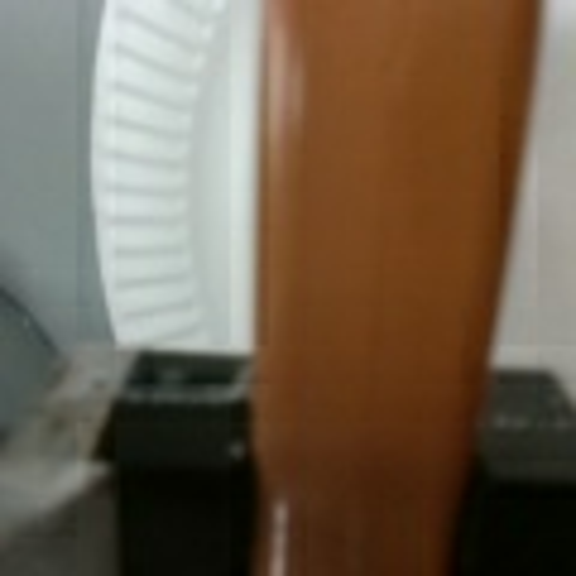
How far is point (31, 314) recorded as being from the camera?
10.96 inches

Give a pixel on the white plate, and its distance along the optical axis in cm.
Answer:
(156, 204), 19.8 cm

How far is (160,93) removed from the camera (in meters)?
0.188

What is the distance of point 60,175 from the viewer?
0.828ft

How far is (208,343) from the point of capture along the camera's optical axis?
0.203 m

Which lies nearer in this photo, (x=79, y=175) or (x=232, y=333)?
(x=232, y=333)

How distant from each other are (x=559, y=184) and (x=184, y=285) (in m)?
0.102

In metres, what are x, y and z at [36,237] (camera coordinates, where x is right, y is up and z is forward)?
(-0.101, 0.027, 0.268)

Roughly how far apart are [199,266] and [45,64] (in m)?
0.099

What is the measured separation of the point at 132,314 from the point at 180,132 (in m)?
0.054

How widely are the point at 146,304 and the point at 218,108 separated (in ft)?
0.192

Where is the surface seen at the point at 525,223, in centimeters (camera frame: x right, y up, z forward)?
(4.5, 1.8, 15.4)

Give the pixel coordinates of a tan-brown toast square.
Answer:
(386, 276)

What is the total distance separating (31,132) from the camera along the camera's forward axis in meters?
0.257

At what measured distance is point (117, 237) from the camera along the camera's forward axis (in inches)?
8.07

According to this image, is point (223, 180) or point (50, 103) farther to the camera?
point (50, 103)

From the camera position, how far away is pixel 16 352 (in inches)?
10.76

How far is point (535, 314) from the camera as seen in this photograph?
16.3 centimetres

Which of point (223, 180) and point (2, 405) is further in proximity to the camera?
point (2, 405)
